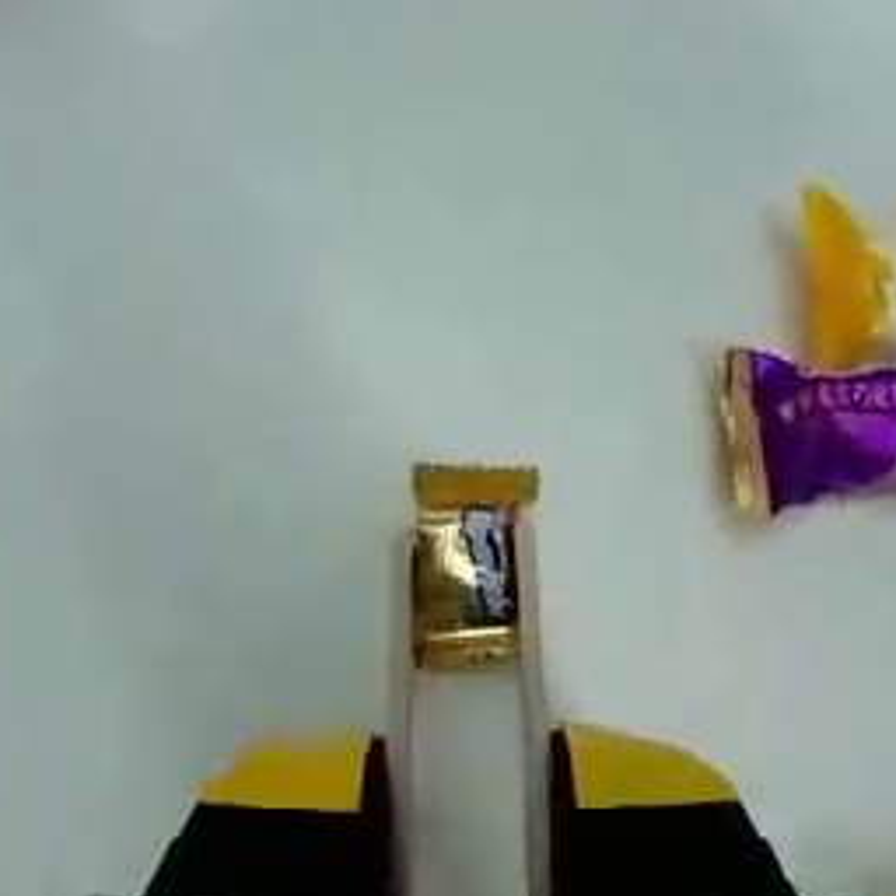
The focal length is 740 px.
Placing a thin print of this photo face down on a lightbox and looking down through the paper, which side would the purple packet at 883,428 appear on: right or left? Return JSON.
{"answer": "left"}
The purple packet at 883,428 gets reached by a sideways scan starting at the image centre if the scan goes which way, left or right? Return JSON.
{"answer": "right"}
